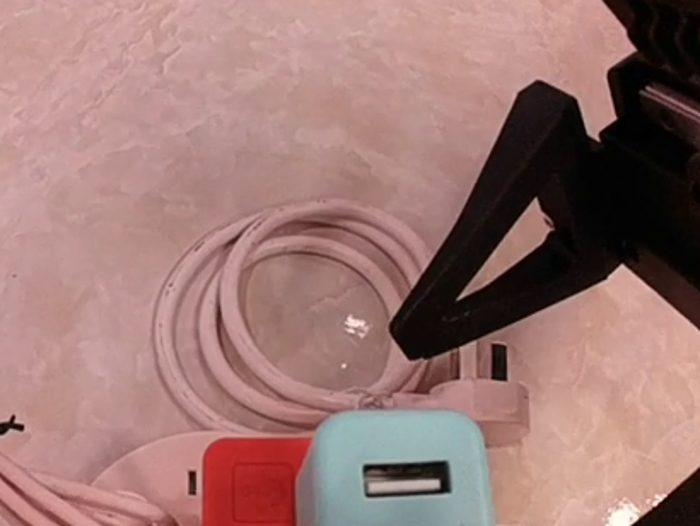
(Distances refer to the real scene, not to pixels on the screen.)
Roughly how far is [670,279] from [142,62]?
289 mm

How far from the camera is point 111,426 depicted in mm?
206

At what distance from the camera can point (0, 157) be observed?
0.878ft

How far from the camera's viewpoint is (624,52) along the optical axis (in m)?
0.384

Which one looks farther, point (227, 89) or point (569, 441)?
point (227, 89)

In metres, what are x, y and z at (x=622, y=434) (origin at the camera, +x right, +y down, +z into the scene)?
(0.113, 0.071, 0.227)

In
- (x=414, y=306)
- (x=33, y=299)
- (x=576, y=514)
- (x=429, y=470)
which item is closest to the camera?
(x=429, y=470)

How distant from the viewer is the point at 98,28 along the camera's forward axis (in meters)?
0.331

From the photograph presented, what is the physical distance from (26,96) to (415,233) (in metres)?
0.224

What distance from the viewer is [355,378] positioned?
22.9 centimetres

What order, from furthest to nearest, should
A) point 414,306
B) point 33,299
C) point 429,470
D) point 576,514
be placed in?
1. point 33,299
2. point 576,514
3. point 414,306
4. point 429,470

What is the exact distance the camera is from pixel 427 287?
0.507ft

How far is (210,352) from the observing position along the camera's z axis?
0.731 feet

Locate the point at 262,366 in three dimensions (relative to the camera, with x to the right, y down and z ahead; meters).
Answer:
(-0.032, 0.038, 0.220)

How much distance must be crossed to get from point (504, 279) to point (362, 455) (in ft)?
0.337

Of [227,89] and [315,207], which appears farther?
[227,89]

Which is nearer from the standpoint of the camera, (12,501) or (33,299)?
(12,501)

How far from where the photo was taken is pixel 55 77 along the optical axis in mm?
304

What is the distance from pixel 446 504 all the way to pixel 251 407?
0.147m

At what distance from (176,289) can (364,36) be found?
201mm

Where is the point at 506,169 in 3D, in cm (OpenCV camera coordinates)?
(4.0, -2.4, 15.0)

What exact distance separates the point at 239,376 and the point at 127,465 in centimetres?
5.9

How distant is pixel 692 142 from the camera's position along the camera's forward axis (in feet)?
0.427
